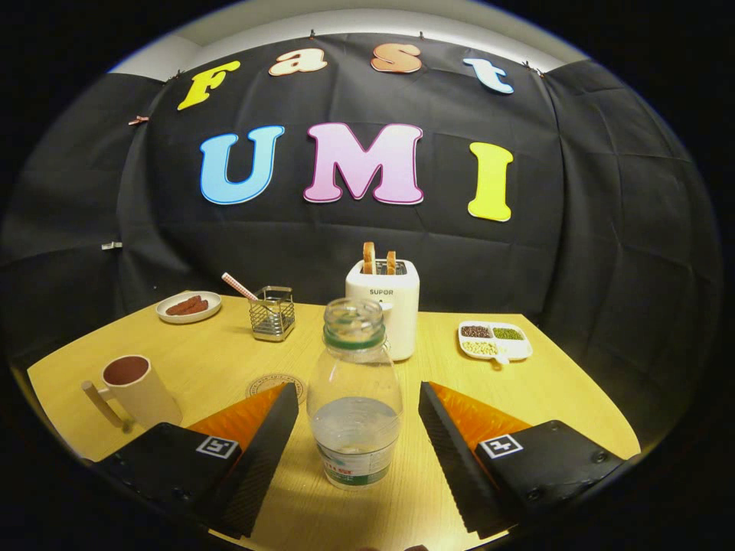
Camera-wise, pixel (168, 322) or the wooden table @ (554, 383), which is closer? wooden table @ (554, 383)
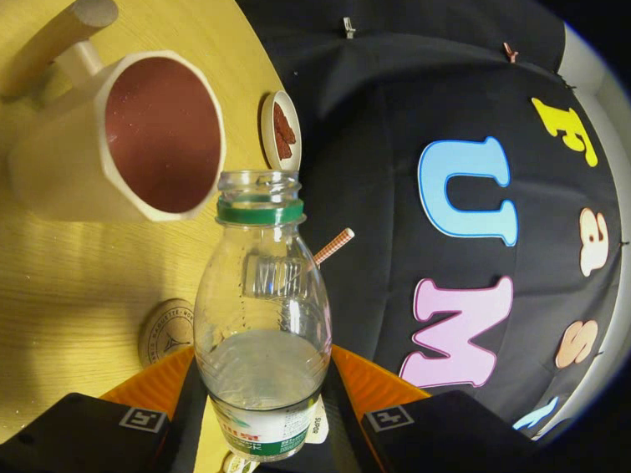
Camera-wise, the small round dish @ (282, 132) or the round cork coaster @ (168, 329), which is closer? round cork coaster
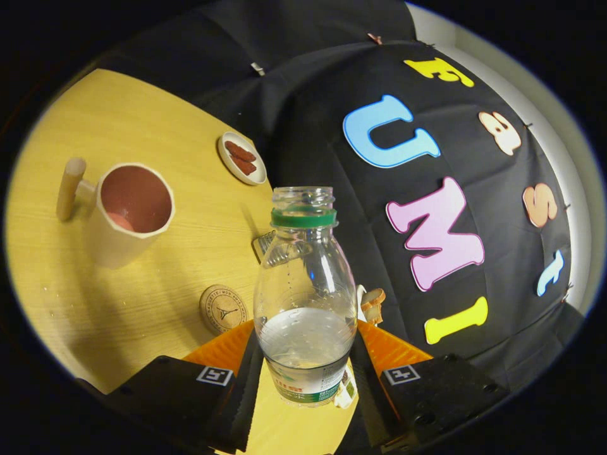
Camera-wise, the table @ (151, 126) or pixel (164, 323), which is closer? pixel (164, 323)
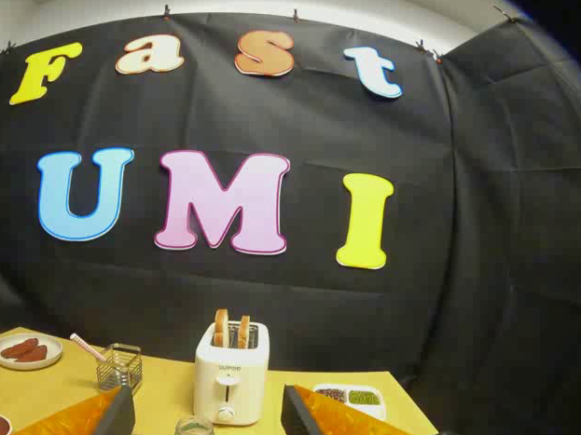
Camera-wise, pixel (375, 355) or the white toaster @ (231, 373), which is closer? white toaster @ (231, 373)
